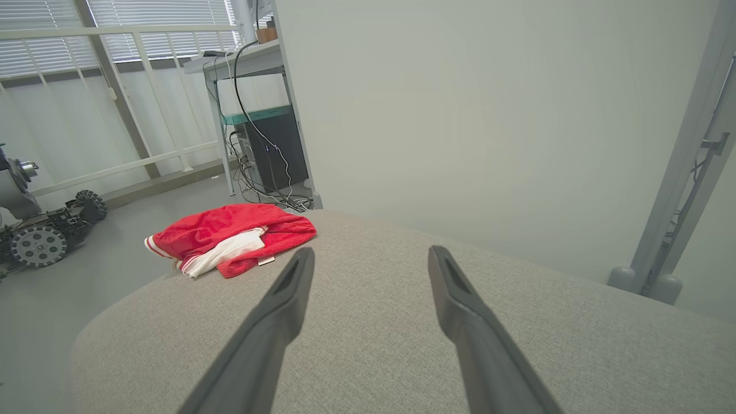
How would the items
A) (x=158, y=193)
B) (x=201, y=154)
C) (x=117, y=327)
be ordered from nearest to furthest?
(x=117, y=327) < (x=158, y=193) < (x=201, y=154)

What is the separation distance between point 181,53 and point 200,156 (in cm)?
86.2

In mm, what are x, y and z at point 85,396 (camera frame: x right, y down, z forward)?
(-302, 179, 294)

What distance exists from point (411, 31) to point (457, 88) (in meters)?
0.166

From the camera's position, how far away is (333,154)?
0.976 meters

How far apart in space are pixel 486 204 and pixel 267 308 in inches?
27.21

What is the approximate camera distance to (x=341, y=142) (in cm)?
92.4

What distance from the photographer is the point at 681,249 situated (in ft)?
1.570

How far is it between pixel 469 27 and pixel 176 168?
280.3cm

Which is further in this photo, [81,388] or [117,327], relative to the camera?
[117,327]

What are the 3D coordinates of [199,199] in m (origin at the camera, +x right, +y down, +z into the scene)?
(-1.251, -0.235, 2.147)

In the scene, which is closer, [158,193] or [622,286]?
[622,286]

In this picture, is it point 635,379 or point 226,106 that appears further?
point 226,106

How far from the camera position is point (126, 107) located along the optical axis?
2181 mm

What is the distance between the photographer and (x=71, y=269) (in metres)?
1.553

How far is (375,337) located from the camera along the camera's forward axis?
29.2cm

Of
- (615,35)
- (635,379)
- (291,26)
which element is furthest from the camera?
(291,26)

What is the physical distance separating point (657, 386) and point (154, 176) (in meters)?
3.133

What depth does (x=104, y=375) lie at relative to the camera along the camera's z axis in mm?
313

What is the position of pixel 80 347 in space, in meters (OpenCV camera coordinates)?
(-0.376, 0.154, 0.363)

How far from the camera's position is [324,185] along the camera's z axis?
1088 millimetres

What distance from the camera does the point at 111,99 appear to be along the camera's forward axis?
82.77 inches

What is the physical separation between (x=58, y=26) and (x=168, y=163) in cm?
111.8
